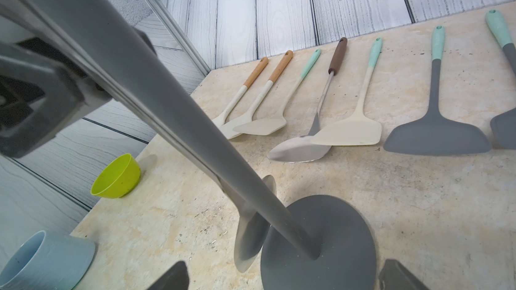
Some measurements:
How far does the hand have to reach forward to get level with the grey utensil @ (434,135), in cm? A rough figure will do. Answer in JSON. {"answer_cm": 16}
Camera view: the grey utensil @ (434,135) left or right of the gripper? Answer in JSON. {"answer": "right"}
